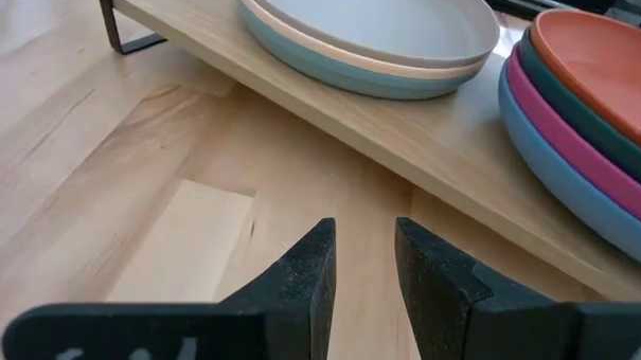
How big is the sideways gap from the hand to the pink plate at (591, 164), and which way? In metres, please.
Right by 0.093 m

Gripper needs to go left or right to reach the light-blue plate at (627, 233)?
Right

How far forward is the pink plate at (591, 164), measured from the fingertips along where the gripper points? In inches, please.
Approx. 1.4 in

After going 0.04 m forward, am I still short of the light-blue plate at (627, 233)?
Nope

